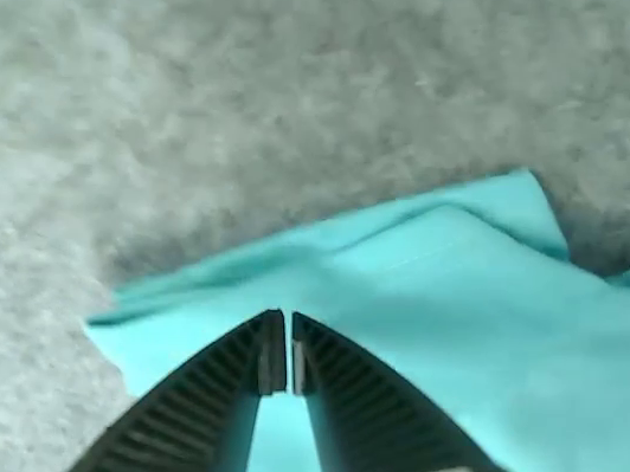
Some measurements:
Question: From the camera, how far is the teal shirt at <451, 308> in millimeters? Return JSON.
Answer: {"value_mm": 152}

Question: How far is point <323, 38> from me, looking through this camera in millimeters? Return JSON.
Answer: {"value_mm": 124}

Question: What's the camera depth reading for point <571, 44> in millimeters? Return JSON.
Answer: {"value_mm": 127}

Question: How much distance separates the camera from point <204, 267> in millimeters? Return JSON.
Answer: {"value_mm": 148}

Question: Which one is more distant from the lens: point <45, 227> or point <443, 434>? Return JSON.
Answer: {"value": "point <45, 227>"}

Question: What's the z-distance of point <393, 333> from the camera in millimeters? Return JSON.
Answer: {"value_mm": 150}

